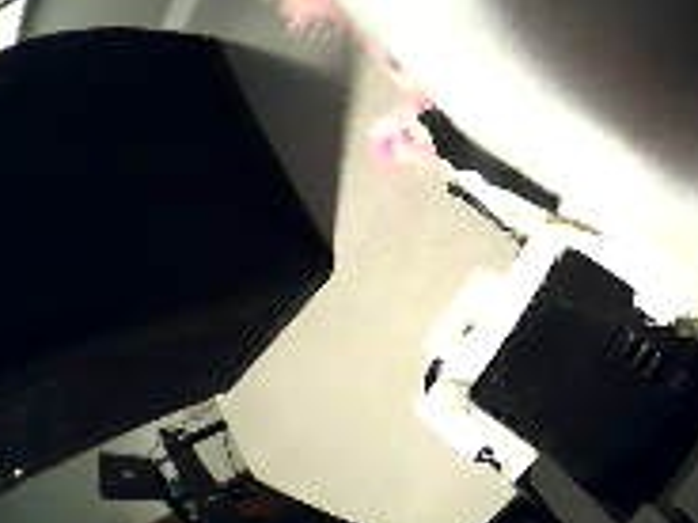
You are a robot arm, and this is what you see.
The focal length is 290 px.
Depth estimate for the spot at pixel <263, 187>, please. (Unit: centimetres)
Depth: 14.6 centimetres.

need distance the spot at pixel <278, 248> to the spot at pixel <168, 373>
(Unit: centimetres)
I'd say 8.7 centimetres.

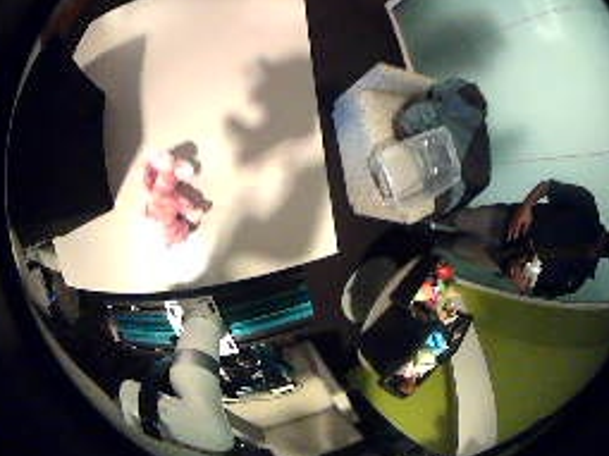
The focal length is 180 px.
Depth estimate for the spot at pixel <414, 163>, please. (Unit: centimetres)
Depth: 89.7 centimetres.

need distance the spot at pixel <321, 275> to the spot at pixel <168, 192>
(Unit: centimetres)
I'd say 121.7 centimetres.

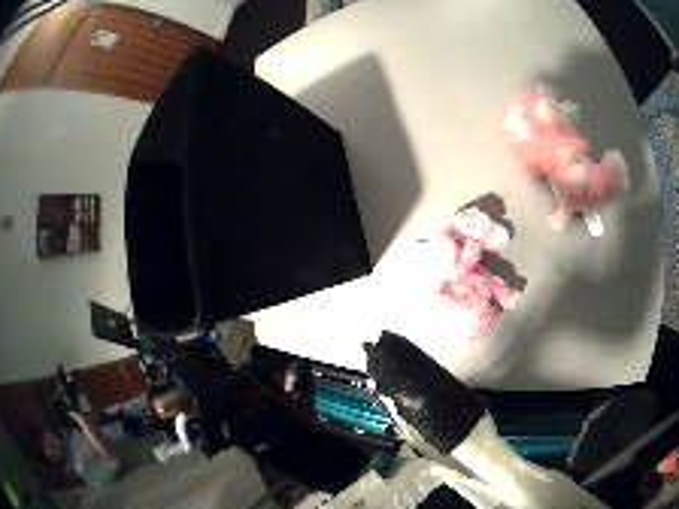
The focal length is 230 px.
Depth estimate for the spot at pixel <444, 89>, please. (Unit: centimetres)
Depth: 29.3 centimetres.

need distance the spot at pixel <444, 89> to the spot at pixel <362, 216>
(Unit: centimetres)
I'd say 25.3 centimetres.

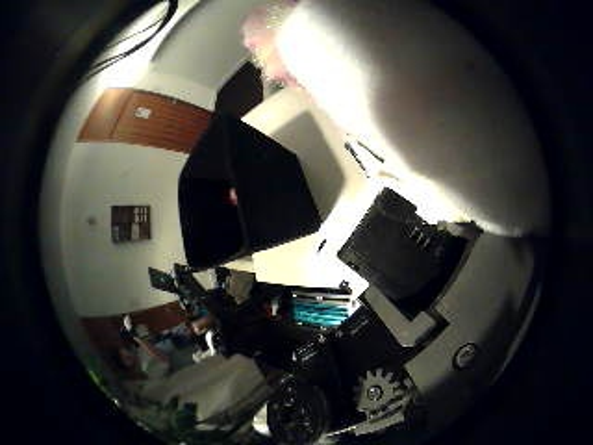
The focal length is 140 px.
Depth estimate for the spot at pixel <301, 149>, please. (Unit: centimetres)
Depth: 44.2 centimetres.

need distance the spot at pixel <321, 127> to the spot at pixel <175, 190>
(Unit: centimetres)
I'd say 268.9 centimetres.

